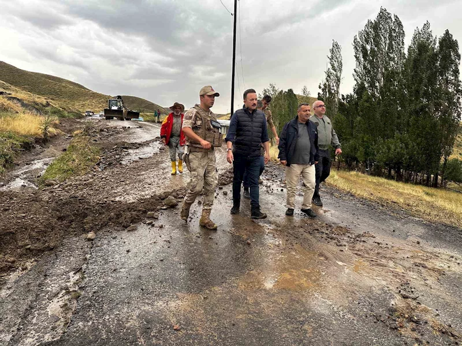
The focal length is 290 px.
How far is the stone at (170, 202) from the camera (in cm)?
533.2
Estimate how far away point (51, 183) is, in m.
6.67
